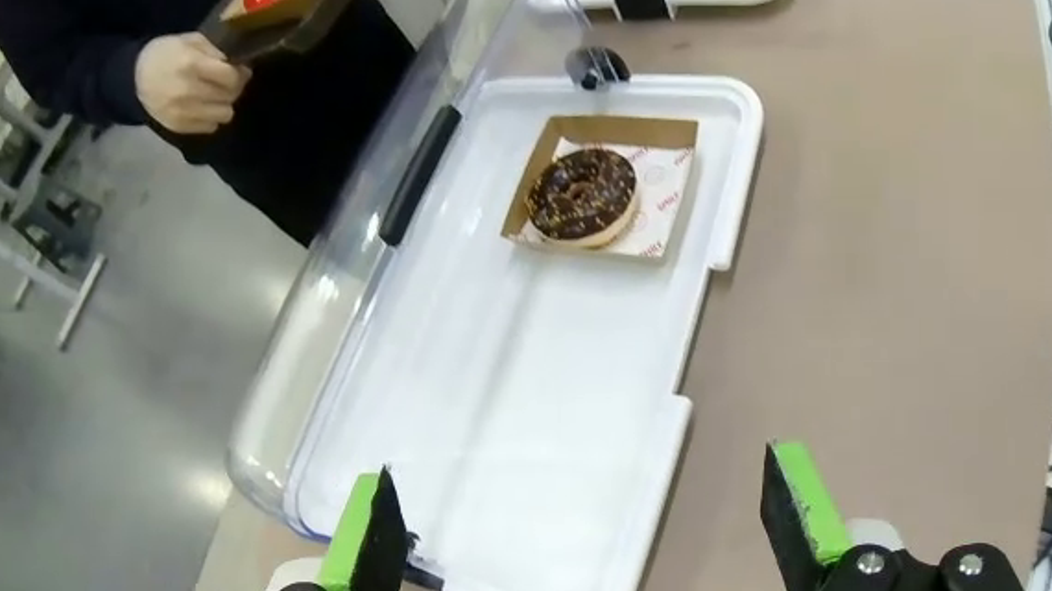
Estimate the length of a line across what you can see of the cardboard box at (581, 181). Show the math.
Physical span ≈ 13.9 cm
Edge pixels: (523, 175), (683, 192)
Span in pixels = sqrt((683 - 523)^2 + (192 - 175)^2) = 161 px
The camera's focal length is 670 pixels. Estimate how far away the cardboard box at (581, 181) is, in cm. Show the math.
Depth = focal length * physical span / span in pixels = 670 * 13.9 / 161 = 57.8 cm
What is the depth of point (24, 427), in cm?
239.1
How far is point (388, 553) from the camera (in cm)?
12.7
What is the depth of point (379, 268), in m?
0.370
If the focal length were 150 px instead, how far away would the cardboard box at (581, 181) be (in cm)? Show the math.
Depth = focal length * physical span / span in pixels = 150 * 13.9 / 161 = 13.0 cm
